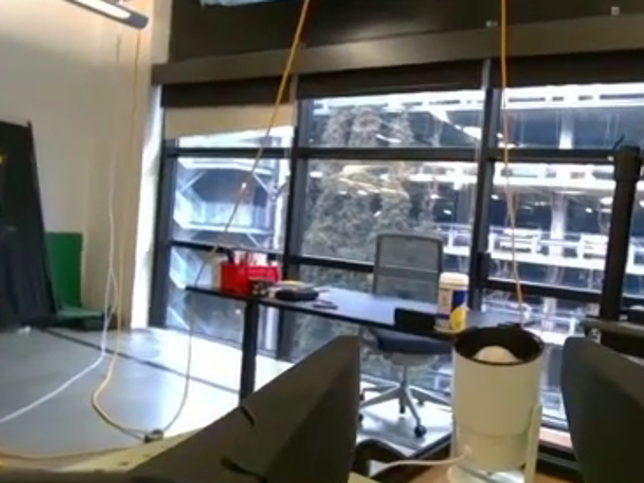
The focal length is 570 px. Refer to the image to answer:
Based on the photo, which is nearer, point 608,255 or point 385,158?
point 608,255

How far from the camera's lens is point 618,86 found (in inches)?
115.15

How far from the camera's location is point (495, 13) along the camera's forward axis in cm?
324.9

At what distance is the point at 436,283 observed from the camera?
3.371 m

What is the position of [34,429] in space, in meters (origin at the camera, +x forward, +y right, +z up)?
(2.981, -1.395, -0.928)

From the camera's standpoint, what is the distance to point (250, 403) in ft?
0.253

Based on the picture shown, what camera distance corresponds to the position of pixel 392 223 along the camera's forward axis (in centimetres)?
379.8

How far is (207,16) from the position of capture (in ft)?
15.337

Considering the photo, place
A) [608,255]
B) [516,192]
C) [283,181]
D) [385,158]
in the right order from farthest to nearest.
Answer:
[283,181] > [385,158] > [516,192] > [608,255]

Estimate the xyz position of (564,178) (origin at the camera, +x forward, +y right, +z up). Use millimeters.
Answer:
(3109, 1391, 366)

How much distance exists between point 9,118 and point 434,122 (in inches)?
118.29

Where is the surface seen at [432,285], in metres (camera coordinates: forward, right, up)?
(3.372, 0.675, -0.265)

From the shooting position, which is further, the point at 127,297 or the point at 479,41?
the point at 127,297

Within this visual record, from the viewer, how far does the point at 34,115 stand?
4.517 meters

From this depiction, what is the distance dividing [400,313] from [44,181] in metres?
3.496

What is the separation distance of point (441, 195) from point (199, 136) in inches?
87.94

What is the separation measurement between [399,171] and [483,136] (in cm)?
62.8

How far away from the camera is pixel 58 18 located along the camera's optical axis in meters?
4.543

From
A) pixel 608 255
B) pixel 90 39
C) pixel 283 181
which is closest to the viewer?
pixel 608 255

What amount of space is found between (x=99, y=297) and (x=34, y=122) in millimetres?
1461

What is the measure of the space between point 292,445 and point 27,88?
4.974 metres

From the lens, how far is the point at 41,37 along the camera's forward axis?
4470mm
